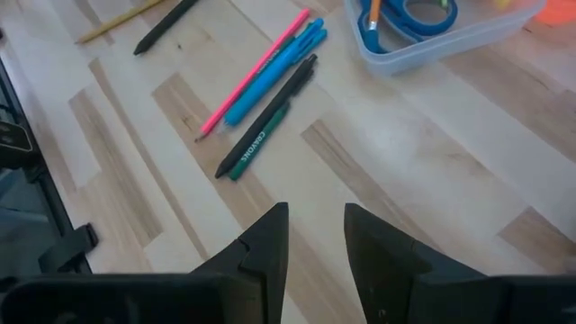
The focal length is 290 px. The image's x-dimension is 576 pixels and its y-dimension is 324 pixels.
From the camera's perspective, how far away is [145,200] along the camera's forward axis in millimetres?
279

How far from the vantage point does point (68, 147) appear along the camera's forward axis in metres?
0.322

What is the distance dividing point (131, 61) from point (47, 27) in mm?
167

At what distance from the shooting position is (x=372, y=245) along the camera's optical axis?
0.255ft

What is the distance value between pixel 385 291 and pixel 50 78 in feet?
1.478

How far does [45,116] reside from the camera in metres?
0.343

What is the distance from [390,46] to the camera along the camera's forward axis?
0.257 meters

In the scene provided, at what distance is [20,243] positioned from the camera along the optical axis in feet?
0.990

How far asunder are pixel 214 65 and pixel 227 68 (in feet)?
0.052

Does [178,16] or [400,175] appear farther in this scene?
[178,16]

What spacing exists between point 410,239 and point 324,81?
216 mm

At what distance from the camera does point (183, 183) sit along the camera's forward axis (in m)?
0.274

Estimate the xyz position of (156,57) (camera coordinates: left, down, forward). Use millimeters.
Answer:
(149, -120, 327)

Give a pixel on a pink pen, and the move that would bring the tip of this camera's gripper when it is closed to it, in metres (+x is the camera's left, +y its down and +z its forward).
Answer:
(243,84), offset (0.054, -0.095, 0.174)

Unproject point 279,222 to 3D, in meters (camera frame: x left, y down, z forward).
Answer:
(0.003, 0.017, 0.086)

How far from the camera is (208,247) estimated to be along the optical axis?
25.1cm

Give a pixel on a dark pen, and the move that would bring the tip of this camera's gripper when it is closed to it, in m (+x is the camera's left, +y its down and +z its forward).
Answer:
(268, 117), offset (0.029, -0.061, 0.157)

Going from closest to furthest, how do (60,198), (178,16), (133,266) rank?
(133,266) → (60,198) → (178,16)

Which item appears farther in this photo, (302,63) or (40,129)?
(40,129)
